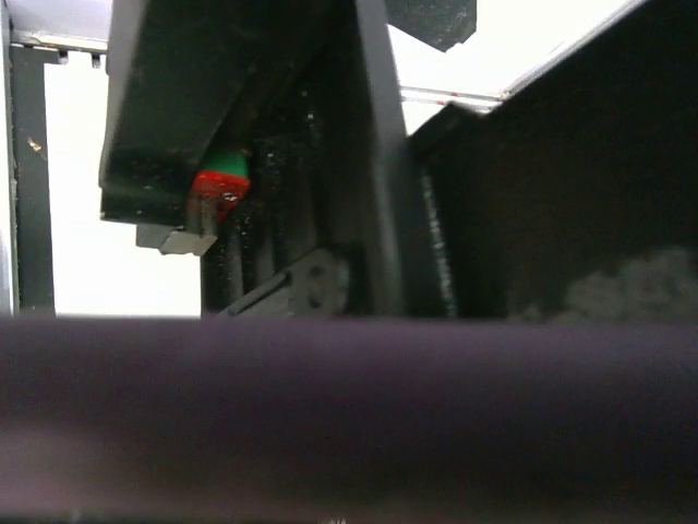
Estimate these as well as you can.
Prompt: Is the point at column 43, row 485 nearer the camera than the point at column 80, row 150, or is it the reverse? Answer in JSON.
Response: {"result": "point at column 43, row 485"}

Prompt: Tell me the distance from the viewpoint to the point at column 10, row 300. (Unit: cm) Answer in JSON.
Response: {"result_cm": 36}

Prompt: How far apart are the point at column 43, row 485 and the point at column 29, row 209 in real space, point to point in cm? Answer in JSON.
Response: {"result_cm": 46}

Prompt: Guess how far the point at column 29, row 209 is from the lens. (Unit: cm) Answer in JSON.
Response: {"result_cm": 39}

Prompt: Depth estimate for the point at column 231, row 168, please. (Unit: cm) Answer in JSON.
Response: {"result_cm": 7}

Prompt: How do the point at column 35, row 66 and the point at column 538, row 58 compare, which is closer to the camera? Answer in JSON.
Response: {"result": "point at column 35, row 66"}

